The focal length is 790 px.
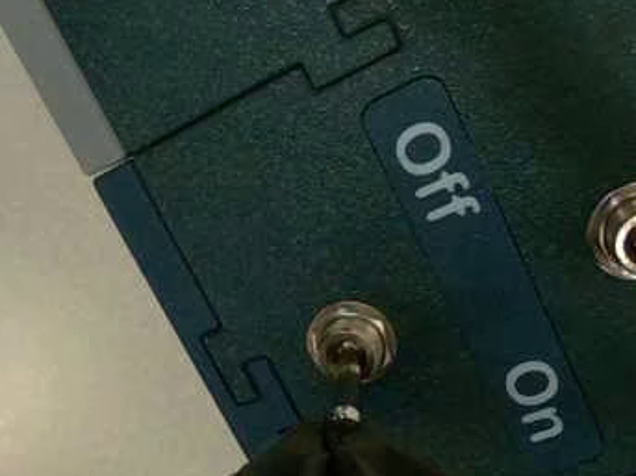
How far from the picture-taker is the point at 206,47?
140 millimetres

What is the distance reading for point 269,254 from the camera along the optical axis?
148 mm

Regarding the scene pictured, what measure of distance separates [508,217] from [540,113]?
0.058 ft

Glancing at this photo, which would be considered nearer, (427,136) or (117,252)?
(427,136)

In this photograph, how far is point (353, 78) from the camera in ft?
0.449

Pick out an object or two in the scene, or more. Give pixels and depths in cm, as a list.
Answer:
- bottom switch [351,347]: 14.7 cm

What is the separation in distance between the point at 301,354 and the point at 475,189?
4.5 centimetres

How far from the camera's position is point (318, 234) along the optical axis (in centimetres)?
14.5

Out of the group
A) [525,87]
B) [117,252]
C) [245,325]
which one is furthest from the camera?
[117,252]

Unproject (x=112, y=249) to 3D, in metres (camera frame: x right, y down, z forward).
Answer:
(-0.066, 0.004, 0.250)

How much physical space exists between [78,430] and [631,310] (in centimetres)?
20.2

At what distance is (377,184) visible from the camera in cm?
14.1

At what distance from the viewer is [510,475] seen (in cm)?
15.1

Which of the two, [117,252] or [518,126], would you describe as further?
[117,252]

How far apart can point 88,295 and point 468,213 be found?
0.157 m

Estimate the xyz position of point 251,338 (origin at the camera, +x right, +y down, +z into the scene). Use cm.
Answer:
(-1.3, 2.0, 15.3)

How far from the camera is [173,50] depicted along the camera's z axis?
14.2 centimetres

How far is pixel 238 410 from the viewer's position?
0.522 feet
